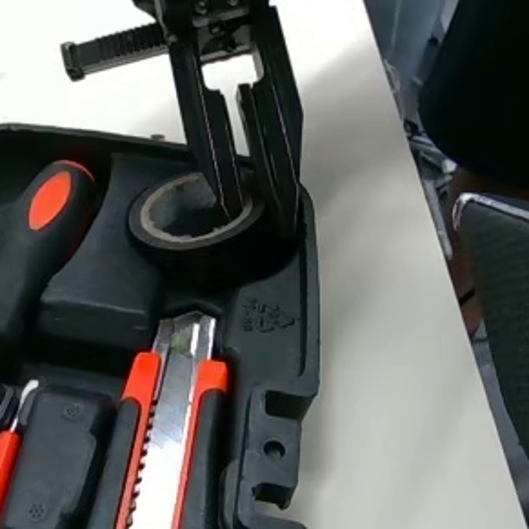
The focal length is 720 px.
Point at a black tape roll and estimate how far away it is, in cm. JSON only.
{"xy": [179, 228], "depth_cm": 23.9}
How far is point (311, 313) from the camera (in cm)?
20.9
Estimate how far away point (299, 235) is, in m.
0.233
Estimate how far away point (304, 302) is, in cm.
21.3
